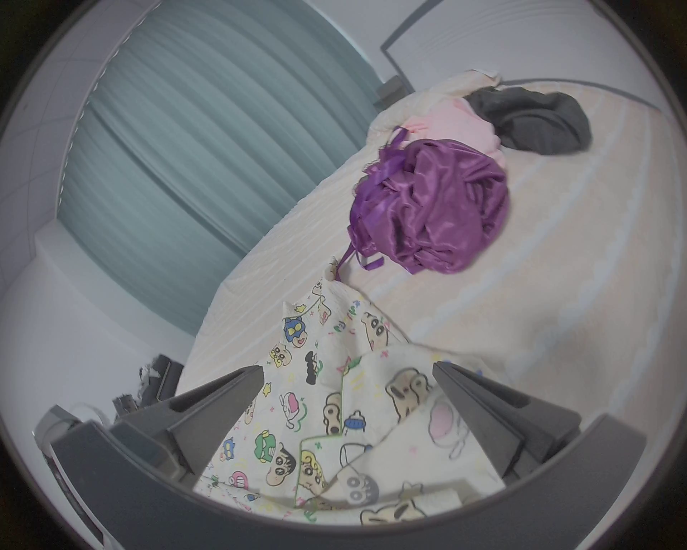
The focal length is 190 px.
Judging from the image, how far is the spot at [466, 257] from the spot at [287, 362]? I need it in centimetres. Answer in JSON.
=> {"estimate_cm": 27.0}
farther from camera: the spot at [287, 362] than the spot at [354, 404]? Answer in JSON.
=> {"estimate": true}
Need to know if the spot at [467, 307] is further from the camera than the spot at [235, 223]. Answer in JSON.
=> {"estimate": false}
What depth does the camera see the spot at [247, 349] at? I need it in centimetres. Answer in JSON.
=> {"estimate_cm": 37.9}
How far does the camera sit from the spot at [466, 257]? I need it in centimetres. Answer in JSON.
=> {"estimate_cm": 15.9}
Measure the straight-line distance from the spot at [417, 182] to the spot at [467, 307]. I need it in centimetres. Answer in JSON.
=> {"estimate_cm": 14.8}
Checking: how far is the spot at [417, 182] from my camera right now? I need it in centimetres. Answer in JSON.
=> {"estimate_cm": 19.5}
